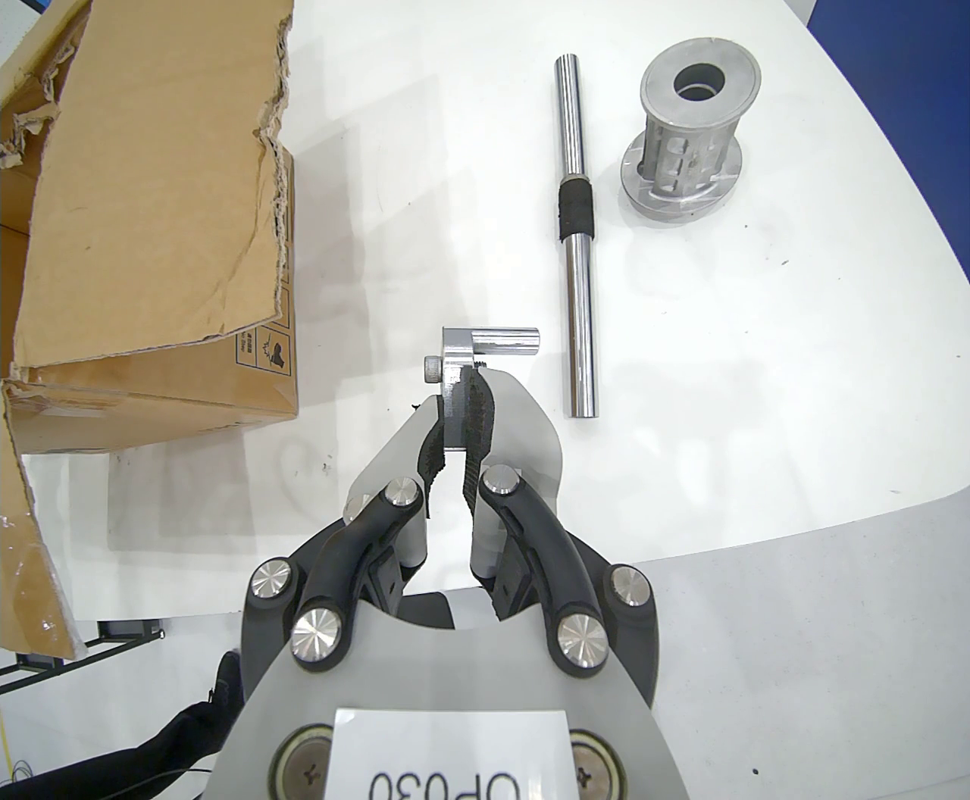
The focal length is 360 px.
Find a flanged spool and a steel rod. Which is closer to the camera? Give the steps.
Flanged spool: pixel (691, 145), depth ≈ 14.6 cm
Steel rod: pixel (575, 226), depth ≈ 19.7 cm
Depths: 14.6 < 19.7
Closer to the camera: flanged spool
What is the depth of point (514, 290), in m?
0.23
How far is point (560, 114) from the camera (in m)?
0.21
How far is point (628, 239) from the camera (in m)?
0.20
